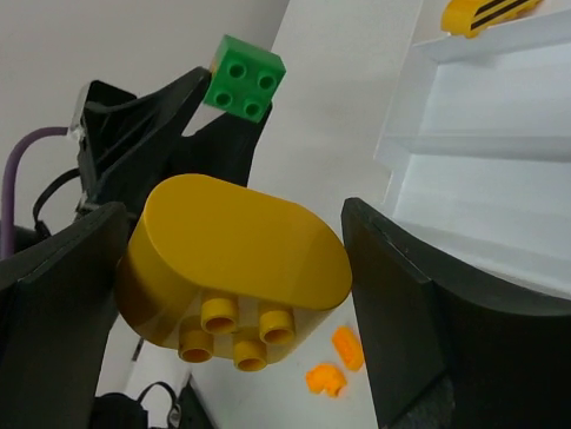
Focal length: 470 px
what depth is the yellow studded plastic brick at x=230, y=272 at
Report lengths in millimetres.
108 mm
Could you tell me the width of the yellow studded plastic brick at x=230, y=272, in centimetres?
5.0 cm
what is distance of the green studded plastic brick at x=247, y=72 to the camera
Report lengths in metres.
0.219 m
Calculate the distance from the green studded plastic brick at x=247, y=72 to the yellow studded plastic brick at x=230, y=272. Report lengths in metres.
0.129 m
